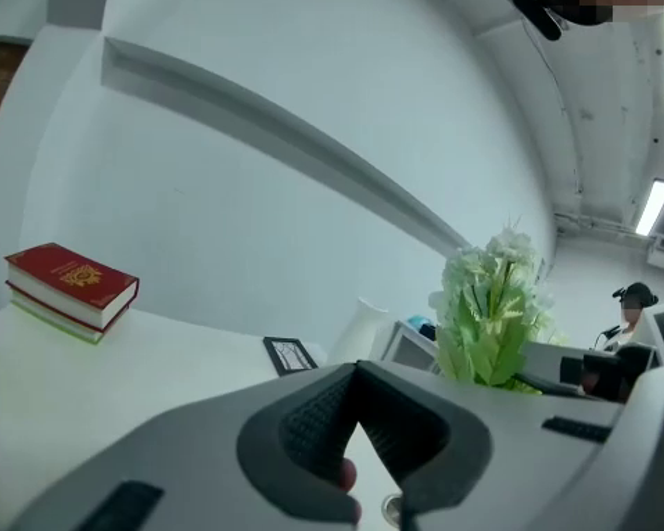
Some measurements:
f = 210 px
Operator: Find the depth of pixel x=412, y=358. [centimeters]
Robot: ~161.2 centimeters
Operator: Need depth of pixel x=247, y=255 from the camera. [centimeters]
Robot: ~91.7 centimeters
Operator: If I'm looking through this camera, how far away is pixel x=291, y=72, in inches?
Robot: ~25.0 inches
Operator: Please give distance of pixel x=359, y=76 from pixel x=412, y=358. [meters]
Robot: ~1.945 meters
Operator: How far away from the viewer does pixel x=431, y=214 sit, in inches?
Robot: ~46.0 inches
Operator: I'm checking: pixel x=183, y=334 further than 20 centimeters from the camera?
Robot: yep
